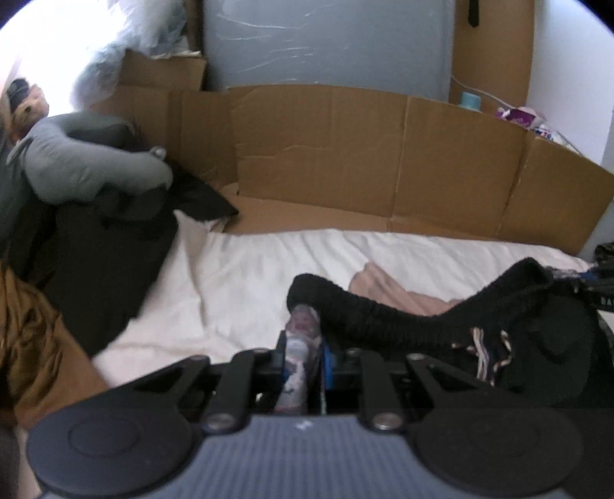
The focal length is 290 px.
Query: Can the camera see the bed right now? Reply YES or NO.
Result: YES
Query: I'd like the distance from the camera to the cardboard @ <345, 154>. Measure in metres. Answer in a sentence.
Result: The cardboard @ <345, 154> sits about 0.404 m away.
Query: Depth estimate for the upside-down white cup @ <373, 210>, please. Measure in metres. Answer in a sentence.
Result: I don't see an upside-down white cup.
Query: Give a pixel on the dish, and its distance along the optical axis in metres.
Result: No dish in view, so I can't say.
